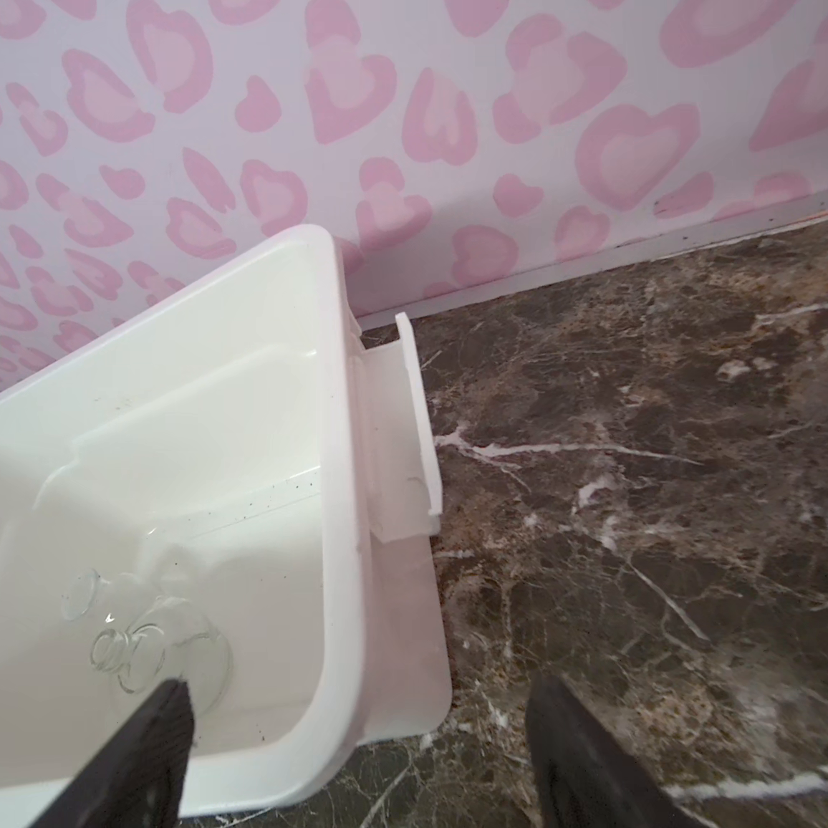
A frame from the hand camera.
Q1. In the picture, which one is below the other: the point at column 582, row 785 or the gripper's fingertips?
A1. the point at column 582, row 785

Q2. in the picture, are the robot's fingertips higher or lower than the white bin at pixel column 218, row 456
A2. lower

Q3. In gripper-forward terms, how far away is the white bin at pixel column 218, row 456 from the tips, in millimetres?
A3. 277

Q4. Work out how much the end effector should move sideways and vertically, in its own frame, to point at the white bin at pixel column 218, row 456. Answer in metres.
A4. 0.105 left, 0.105 down

